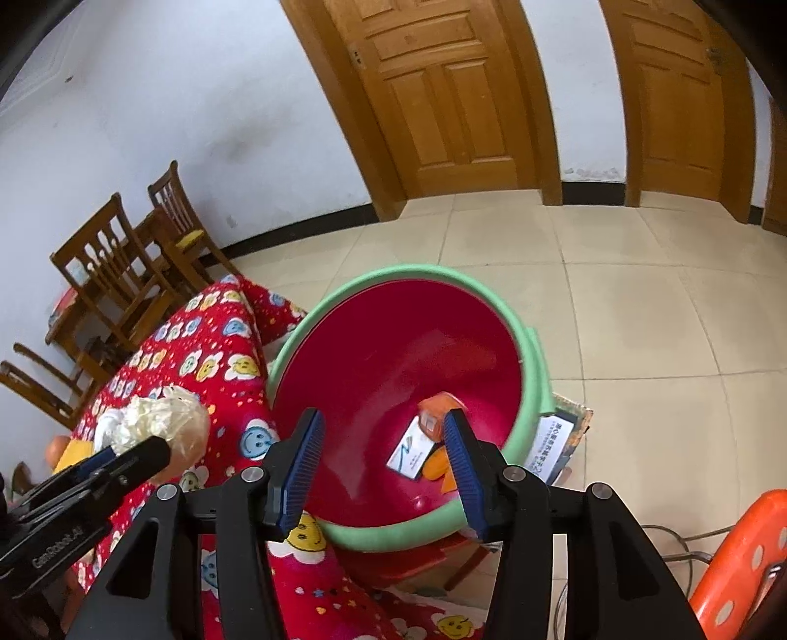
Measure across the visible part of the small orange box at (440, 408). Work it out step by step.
Real size ≈ 6.7 cm
Opposite edges: (422, 431), (452, 394)
Size in the image = √((452 − 422)² + (431 − 394)²) = 48 px
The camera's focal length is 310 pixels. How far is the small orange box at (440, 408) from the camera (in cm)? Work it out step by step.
Distance = focal length × real size ÷ size in the image = 310 × 6.7 ÷ 48 = 43.3 cm
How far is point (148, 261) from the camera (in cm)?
102.6
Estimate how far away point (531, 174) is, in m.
1.322
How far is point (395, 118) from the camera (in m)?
1.327
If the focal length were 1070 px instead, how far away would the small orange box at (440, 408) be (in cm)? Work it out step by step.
Distance = focal length × real size ÷ size in the image = 1070 × 6.7 ÷ 48 = 149.4 cm
